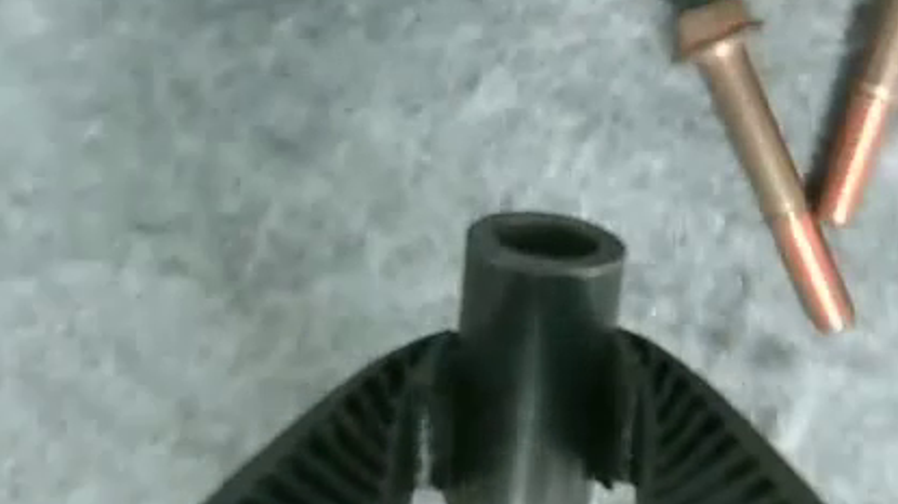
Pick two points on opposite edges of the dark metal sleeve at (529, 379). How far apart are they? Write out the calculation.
Actual span ≈ 2.0 cm
Edges: (443, 372), (610, 386)
Span in the image = √((610 - 443)² + (386 - 372)²) = 168 px
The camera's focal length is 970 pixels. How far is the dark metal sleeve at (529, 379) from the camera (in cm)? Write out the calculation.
Depth = focal length · actual span / span in the image = 970 · 2.0 / 168 = 11.5 cm
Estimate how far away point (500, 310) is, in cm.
10.8
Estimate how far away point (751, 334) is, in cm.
21.4
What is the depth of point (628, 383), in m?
0.113
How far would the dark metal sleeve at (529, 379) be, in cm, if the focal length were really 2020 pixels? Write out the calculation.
Depth = focal length · actual span / span in the image = 2020 · 2.0 / 168 = 24.0 cm
